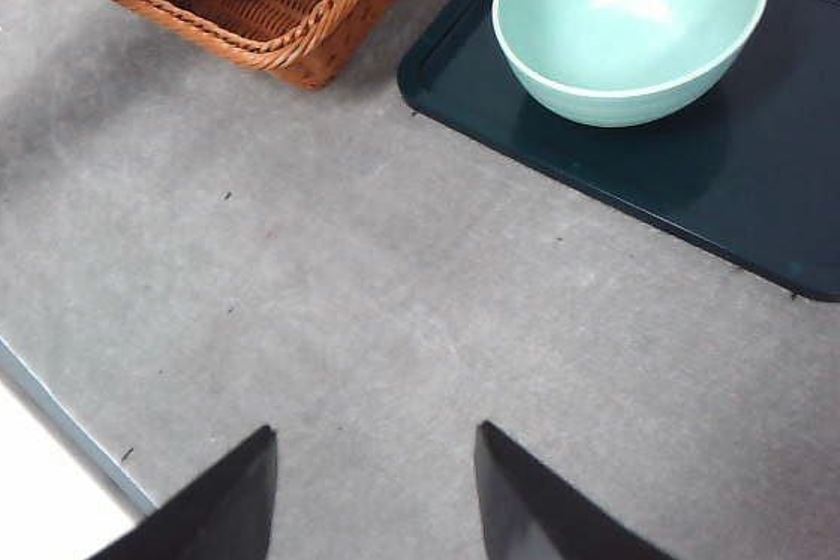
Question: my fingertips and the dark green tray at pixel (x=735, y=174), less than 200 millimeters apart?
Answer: Nope.

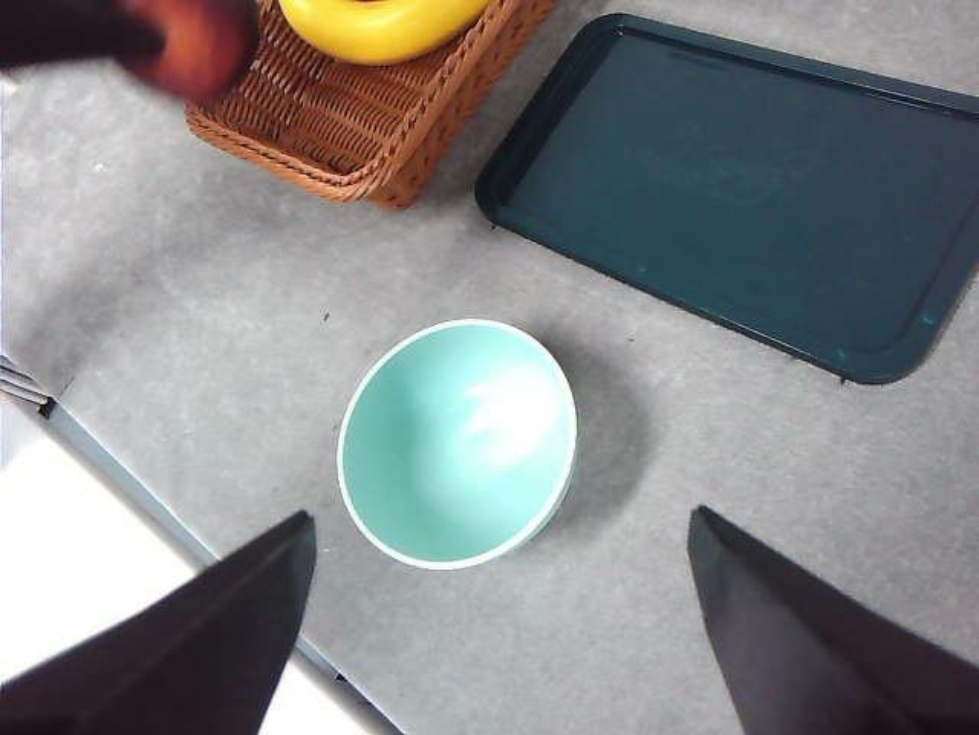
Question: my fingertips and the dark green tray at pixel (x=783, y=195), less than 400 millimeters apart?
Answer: Yep.

